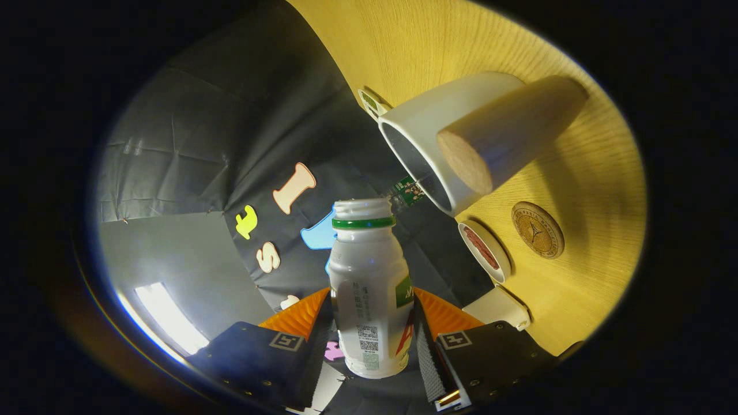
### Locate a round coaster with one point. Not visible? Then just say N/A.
(x=537, y=229)

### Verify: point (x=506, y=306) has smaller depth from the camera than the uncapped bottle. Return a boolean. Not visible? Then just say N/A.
False

